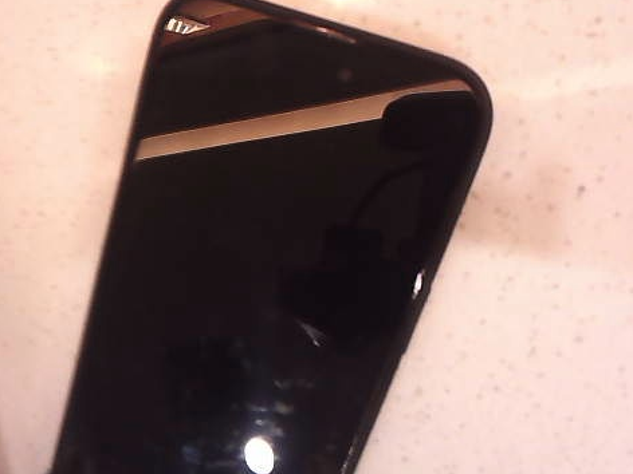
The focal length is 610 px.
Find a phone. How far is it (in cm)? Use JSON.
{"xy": [306, 149], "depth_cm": 14.2}
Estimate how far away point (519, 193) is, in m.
0.139
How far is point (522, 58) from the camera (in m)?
0.134
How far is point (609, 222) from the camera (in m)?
0.134
